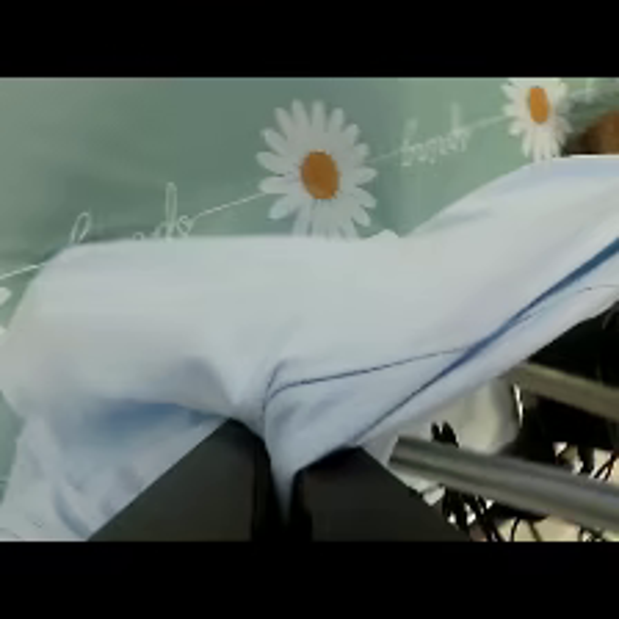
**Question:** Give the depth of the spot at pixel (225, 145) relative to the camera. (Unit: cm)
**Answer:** 47.7 cm

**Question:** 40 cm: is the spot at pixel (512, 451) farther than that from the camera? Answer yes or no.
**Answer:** Yes

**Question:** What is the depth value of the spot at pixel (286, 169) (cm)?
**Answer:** 50.6 cm

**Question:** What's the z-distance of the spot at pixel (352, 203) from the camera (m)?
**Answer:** 0.542 m

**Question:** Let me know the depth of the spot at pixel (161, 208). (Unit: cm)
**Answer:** 44.7 cm

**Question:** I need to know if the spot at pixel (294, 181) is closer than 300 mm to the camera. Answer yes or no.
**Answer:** No

